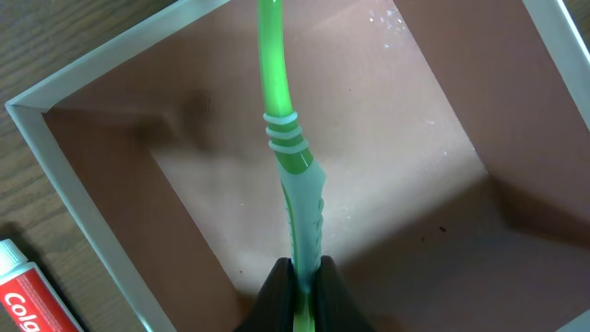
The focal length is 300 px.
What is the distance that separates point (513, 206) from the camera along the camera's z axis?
198 mm

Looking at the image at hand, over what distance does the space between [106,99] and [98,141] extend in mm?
20

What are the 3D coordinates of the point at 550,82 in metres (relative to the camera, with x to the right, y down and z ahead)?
(0.110, -0.036, 0.128)

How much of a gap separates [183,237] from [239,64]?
10.9 cm

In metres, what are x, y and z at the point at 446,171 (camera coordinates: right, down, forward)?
(0.102, 0.004, 0.204)

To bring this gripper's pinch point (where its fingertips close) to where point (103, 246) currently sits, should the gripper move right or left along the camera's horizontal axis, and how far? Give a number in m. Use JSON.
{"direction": "left", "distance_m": 0.068}

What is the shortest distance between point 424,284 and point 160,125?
8.08 inches

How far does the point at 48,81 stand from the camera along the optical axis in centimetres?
10.1

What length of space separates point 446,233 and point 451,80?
0.336ft

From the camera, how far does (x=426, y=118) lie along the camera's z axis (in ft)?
0.66

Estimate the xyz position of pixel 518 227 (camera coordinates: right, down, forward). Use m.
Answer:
(0.150, 0.041, 0.201)

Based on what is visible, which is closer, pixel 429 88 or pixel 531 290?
pixel 531 290

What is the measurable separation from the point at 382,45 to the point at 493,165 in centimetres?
10.8

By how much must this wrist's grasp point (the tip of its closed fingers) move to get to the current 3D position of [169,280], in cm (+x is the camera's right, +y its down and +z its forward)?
(-5.4, 1.5, 3.3)

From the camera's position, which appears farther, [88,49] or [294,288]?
[88,49]

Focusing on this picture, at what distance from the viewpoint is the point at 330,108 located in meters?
0.20

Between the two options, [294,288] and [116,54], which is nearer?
[294,288]

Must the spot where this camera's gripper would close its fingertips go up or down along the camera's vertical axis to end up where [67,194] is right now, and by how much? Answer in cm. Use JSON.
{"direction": "up", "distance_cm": 2.4}

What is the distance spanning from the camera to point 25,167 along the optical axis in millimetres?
187

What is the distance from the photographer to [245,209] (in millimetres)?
196

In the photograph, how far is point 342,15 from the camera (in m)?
0.20

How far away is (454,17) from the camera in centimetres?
15.6

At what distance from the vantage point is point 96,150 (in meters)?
0.13

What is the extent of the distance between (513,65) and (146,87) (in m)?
0.18

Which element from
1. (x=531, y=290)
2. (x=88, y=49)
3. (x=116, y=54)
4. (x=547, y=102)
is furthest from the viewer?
(x=88, y=49)

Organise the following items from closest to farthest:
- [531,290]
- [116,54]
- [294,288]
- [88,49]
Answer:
[294,288]
[116,54]
[531,290]
[88,49]

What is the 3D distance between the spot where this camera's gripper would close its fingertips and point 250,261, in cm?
11.0
